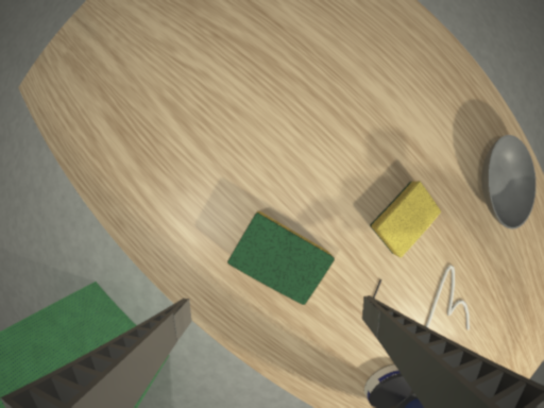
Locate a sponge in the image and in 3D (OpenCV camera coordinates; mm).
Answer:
[281,258], at (11, 64, 294)

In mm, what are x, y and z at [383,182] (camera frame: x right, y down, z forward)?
(152, -30, 327)

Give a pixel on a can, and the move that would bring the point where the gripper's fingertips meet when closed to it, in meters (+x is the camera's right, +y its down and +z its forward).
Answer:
(387, 388), offset (0.183, 0.242, 0.186)

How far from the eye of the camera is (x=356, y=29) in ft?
1.04

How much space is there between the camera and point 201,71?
0.32 metres

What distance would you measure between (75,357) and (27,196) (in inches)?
46.28

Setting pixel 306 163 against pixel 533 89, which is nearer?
pixel 306 163

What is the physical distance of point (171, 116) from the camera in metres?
0.32

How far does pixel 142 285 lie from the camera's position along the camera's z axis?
3.883 ft

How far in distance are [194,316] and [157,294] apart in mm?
1027

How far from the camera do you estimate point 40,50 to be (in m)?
1.11

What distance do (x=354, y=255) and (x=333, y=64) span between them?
10.67 inches

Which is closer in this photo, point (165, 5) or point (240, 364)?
point (165, 5)

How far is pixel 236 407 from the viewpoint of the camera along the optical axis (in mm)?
1221

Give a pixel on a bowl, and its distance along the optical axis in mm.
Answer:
(509, 182), 323 mm

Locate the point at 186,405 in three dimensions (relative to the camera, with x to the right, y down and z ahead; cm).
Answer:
(-55.1, 129.7, 122.2)

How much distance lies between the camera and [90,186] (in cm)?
32.7

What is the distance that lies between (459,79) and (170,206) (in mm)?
510

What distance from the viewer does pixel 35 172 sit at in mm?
1154
